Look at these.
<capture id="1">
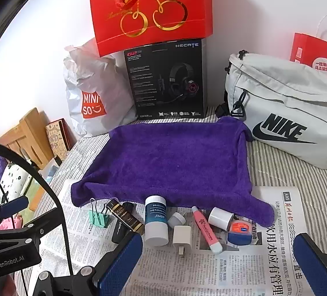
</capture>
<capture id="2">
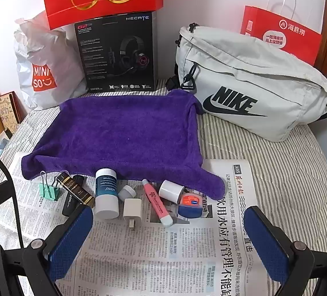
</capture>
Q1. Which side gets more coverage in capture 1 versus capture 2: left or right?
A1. left

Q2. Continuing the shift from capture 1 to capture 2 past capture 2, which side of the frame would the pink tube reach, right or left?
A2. left

